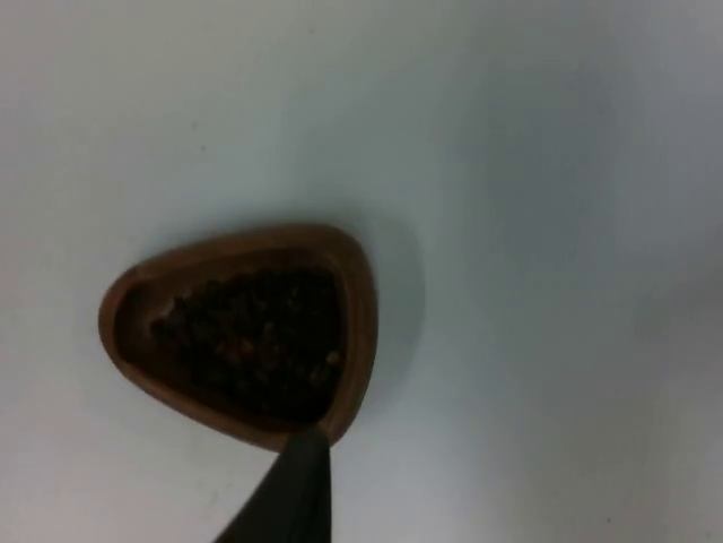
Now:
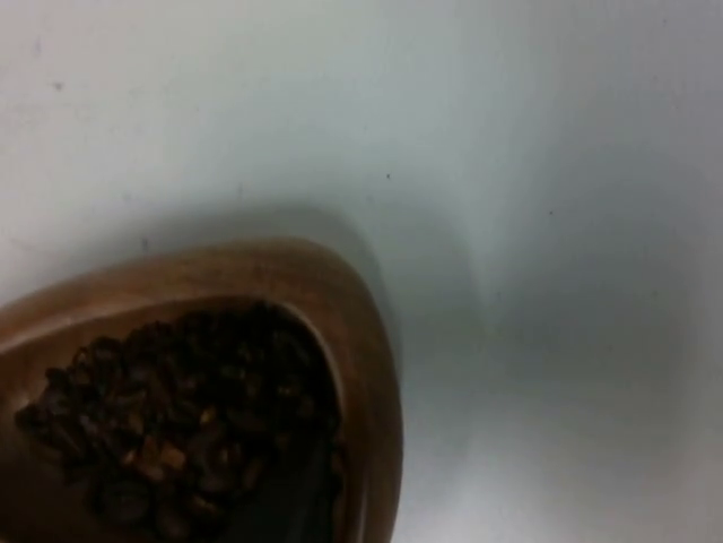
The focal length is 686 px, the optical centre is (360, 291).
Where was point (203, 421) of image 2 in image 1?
[266, 328]
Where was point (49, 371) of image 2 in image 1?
[175, 299]
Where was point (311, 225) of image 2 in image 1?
[335, 226]
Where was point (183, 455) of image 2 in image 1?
[252, 346]
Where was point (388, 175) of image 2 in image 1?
[380, 202]
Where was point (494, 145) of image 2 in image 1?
[437, 190]
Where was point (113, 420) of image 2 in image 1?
[214, 325]
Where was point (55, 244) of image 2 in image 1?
[187, 229]
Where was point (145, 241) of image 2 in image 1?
[239, 230]
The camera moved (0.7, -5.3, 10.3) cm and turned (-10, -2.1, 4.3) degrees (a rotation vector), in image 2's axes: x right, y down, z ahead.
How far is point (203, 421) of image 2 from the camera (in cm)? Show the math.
In image 1: (266, 328)
Lens distortion: small
With the camera's turn undone = (266, 328) rotated by (10, 2.1, -4.3) degrees = (290, 214)
Shift in y = 214 - 421 = -207 px
Pixels from centre = 214 - 291 = -77 px
Depth = (focal length × move down - pixels from centre × move ahead) / shift = (686 × (-5.3) - (-77) × 10.3) / (-207) = (-3635.8 - (-793.1)) / (-207) = -2842.7 / (-207) = 13.7 cm
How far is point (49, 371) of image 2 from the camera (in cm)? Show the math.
In image 1: (175, 299)
Lens distortion: small
With the camera's turn undone = (175, 299) rotated by (10, 2.1, -4.3) degrees = (196, 192)
Shift in y = 192 - 371 = -179 px
Pixels from centre = 192 - 291 = -99 px
Depth = (focal length × move down - pixels from centre × move ahead) / shift = (686 × (-5.3) - (-99) × 10.3) / (-179) = (-3635.8 - (-1019.7)) / (-179) = -2616.1 / (-179) = 14.6 cm
